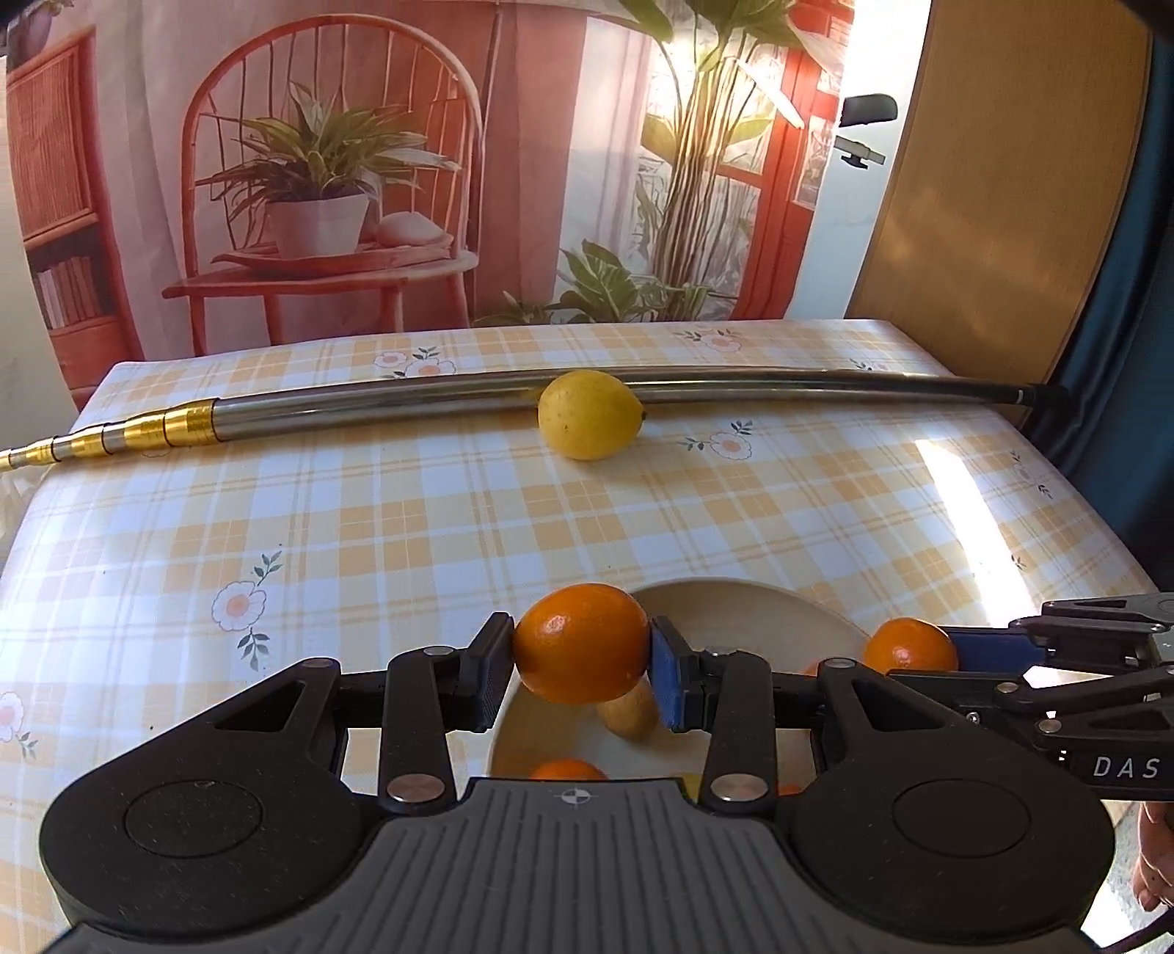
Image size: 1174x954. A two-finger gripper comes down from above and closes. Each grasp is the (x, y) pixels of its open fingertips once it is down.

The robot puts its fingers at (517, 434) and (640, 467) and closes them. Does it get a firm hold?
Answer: No

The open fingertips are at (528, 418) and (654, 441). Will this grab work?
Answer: Yes

